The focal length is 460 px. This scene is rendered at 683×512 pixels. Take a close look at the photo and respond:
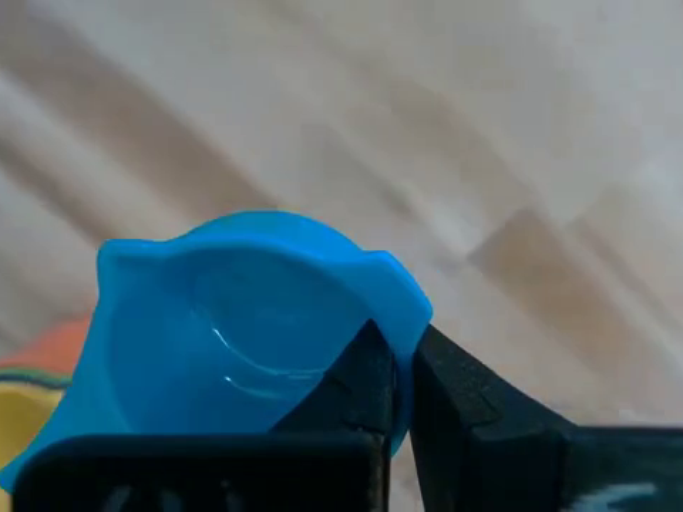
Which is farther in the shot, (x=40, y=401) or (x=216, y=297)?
(x=40, y=401)

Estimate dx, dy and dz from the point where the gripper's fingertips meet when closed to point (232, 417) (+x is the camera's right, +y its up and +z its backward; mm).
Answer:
(-41, -21, -6)

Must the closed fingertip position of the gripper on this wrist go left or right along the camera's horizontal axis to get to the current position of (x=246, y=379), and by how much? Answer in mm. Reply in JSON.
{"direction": "left", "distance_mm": 39}

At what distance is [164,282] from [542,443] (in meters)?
0.088

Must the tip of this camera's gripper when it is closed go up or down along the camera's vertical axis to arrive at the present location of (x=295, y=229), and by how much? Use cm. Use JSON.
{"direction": "up", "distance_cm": 2.4}

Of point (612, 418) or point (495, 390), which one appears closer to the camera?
point (495, 390)

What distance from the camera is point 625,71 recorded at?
0.617 feet

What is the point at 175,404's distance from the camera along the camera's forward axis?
10.8 centimetres

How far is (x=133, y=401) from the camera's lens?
10.0 centimetres

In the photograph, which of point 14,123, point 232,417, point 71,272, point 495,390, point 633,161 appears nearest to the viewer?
point 495,390

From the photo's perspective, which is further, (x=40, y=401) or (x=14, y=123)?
(x=14, y=123)

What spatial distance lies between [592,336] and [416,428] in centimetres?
18.7

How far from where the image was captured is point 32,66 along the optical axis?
0.723 ft

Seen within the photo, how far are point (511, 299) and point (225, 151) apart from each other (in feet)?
0.522

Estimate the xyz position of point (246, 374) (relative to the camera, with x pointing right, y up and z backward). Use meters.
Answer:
(-0.025, -0.032, -0.125)

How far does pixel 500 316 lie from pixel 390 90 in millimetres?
125

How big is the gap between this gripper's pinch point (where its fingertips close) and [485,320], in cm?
14.3

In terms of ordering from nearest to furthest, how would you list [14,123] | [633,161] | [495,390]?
[495,390] < [633,161] < [14,123]

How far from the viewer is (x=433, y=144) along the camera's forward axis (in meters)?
0.209

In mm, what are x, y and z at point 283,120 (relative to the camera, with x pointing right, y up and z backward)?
(-26, 63, -214)

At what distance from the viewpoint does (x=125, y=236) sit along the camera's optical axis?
0.247 m

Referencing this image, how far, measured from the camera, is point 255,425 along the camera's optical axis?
0.376 feet

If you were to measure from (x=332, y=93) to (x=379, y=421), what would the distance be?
6.87 inches

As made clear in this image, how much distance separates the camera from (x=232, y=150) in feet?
0.729

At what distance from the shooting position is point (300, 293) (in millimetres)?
115

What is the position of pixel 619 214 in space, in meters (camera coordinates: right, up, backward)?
(0.129, 0.019, -0.209)

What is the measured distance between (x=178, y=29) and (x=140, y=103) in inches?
1.54
